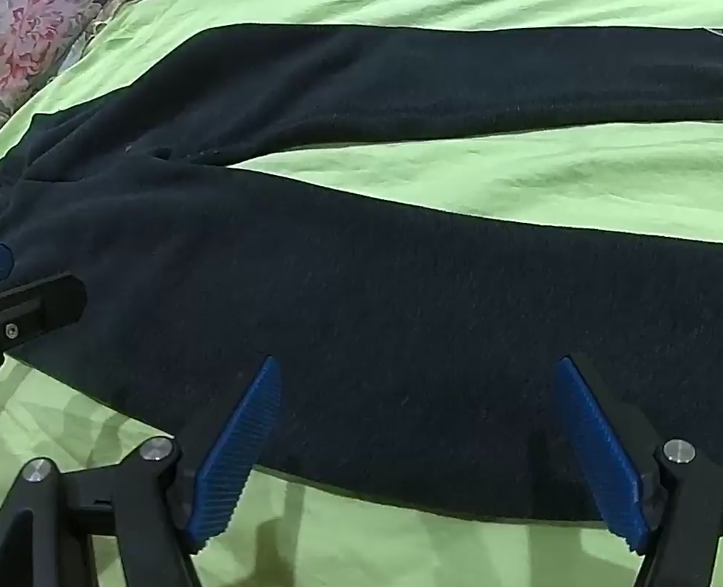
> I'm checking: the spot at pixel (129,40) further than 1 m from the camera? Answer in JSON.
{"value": false}
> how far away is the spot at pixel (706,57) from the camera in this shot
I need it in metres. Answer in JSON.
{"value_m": 0.201}
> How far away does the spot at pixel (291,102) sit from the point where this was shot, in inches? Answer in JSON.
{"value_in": 10.6}
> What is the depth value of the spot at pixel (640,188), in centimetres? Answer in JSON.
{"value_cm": 18.9}
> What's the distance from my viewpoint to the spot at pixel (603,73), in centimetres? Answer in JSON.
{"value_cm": 22.3}
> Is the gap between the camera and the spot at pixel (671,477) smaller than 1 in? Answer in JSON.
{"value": false}
